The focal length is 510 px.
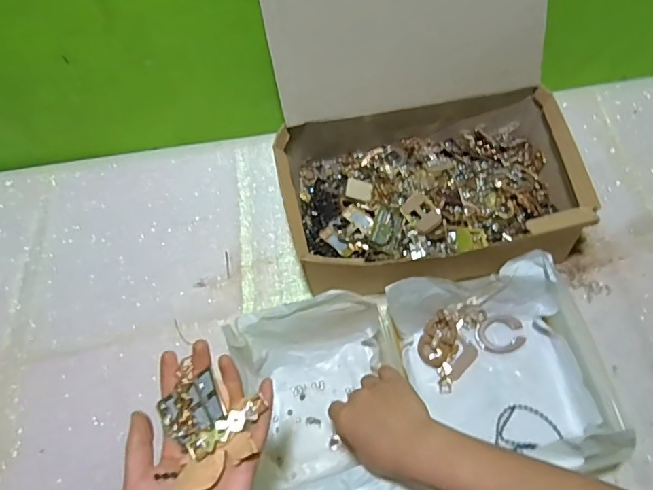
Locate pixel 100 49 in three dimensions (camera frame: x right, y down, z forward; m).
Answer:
(-0.255, -0.224, 0.591)

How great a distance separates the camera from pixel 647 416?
1.687 feet

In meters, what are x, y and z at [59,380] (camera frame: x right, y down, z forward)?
(-0.297, 0.150, 0.607)

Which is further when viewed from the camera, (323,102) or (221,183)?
(221,183)

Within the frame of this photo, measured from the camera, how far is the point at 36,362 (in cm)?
62.2

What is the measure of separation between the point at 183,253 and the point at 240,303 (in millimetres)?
107

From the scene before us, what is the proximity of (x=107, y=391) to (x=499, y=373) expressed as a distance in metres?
0.435

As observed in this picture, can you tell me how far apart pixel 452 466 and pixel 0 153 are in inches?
27.58

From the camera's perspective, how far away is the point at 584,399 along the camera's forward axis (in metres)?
0.515

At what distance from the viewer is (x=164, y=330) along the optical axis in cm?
62.0

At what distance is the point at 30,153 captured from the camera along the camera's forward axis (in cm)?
73.8

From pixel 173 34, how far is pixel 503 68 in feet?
1.248

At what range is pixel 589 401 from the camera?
0.512 m

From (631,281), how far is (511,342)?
0.165 metres

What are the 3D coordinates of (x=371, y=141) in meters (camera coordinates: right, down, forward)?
(0.061, -0.138, 0.664)

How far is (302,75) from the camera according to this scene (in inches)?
22.60

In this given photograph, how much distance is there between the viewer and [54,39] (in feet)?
1.898

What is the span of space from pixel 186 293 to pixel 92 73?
0.288m

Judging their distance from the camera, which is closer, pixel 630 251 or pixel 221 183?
pixel 630 251

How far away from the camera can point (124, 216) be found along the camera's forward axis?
2.287 ft

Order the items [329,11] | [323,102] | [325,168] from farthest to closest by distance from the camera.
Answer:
[325,168]
[323,102]
[329,11]

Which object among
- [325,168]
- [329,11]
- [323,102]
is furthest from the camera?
[325,168]
